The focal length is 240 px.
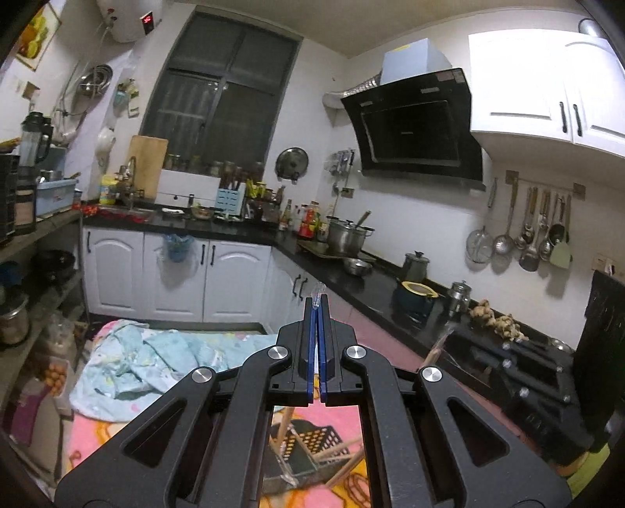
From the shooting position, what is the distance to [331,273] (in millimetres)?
1064

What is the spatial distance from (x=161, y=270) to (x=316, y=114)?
1.830 m

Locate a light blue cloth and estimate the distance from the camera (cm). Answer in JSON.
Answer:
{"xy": [156, 360], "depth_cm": 44.9}

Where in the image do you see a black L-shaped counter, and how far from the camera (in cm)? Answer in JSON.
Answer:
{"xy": [371, 289], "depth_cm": 95.3}

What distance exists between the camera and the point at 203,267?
1.358 m

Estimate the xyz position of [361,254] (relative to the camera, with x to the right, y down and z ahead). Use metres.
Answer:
(0.304, 0.037, 1.458)

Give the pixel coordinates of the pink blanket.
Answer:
[93, 434]

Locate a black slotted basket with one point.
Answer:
(312,455)

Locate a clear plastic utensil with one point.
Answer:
(319, 291)

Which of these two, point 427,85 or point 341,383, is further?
point 427,85

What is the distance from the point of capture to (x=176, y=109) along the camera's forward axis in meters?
1.559

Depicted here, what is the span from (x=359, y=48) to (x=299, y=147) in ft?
4.171

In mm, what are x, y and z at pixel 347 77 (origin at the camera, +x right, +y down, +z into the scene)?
(353, -1738, 1973)

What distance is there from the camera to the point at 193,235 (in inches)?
50.36

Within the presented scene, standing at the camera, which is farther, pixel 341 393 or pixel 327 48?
pixel 327 48

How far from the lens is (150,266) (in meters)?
1.183

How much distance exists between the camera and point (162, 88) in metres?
1.394

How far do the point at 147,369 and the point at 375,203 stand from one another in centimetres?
155.0

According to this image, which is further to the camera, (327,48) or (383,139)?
(327,48)

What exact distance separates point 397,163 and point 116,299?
1.918 m

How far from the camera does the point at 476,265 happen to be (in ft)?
3.127

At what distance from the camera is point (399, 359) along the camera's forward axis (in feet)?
2.175
